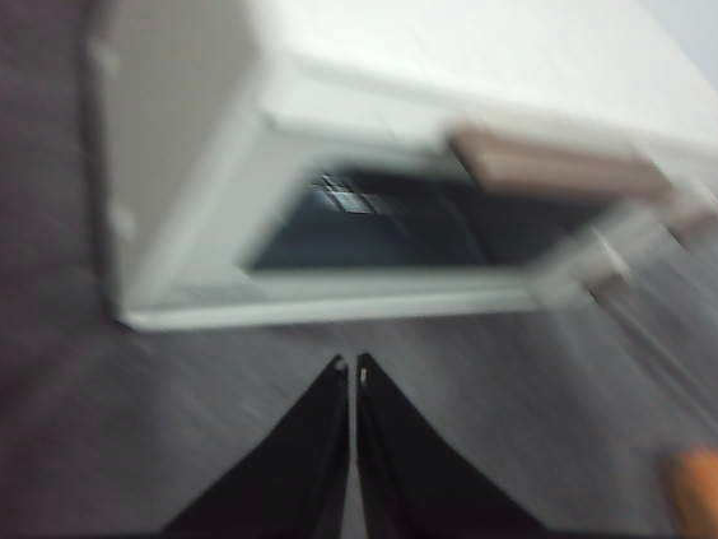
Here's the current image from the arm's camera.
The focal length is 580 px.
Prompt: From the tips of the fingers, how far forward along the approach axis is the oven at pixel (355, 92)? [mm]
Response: 91 millimeters ahead.

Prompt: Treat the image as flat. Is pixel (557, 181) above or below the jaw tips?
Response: Pixel (557, 181) appears above the jaw tips in the image.

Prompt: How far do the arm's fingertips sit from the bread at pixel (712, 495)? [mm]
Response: Estimated at 432 millimeters.

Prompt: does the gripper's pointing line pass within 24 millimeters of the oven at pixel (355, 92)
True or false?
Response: false

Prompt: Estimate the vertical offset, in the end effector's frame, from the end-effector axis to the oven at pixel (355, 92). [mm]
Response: You'd move 48 millimeters up.

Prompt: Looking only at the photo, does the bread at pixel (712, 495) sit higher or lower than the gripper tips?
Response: The bread at pixel (712, 495) is lower in the photo.

